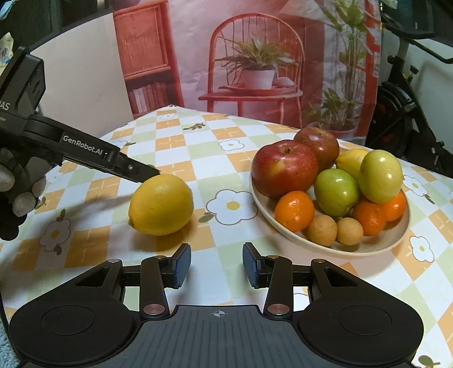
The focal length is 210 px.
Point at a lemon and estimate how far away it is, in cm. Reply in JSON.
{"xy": [160, 204], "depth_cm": 17.3}
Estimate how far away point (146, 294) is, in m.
0.07
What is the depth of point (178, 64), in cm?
66.2
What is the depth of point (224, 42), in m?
0.63
